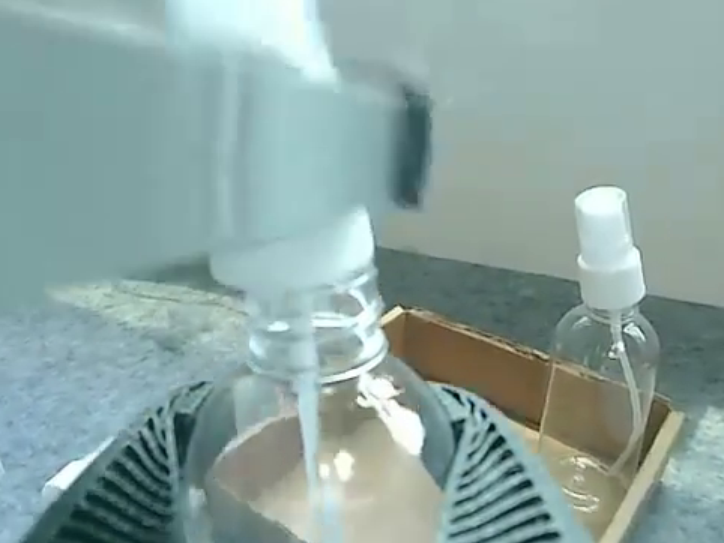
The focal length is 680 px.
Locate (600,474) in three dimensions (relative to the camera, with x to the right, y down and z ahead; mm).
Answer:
(103, 88, 298)

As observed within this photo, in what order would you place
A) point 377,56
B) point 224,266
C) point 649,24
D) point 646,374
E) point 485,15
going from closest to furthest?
point 224,266 < point 646,374 < point 649,24 < point 485,15 < point 377,56

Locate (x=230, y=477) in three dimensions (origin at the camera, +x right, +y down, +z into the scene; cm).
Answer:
(-1.9, 3.0, 10.0)

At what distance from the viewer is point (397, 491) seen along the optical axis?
0.099 meters

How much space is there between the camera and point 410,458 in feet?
0.331

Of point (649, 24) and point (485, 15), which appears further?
point (485, 15)

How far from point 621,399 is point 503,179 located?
23.1cm

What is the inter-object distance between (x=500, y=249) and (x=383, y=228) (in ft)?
0.306

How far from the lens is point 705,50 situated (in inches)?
15.47

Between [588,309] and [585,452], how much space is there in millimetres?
68

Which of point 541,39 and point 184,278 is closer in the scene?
point 541,39

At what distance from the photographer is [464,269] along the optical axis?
502 mm

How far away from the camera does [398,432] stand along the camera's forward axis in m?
0.102

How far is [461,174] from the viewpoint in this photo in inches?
19.15

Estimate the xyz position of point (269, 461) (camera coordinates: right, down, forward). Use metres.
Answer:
(-0.014, 0.028, 0.099)

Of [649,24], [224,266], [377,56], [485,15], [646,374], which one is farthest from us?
[377,56]

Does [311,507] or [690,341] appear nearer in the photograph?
[311,507]

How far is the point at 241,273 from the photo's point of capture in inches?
3.68

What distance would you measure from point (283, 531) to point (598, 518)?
0.240 meters

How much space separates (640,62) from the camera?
40.9 centimetres

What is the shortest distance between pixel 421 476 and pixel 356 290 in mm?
29

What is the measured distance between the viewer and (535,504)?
3.51 inches

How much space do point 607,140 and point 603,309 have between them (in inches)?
8.27
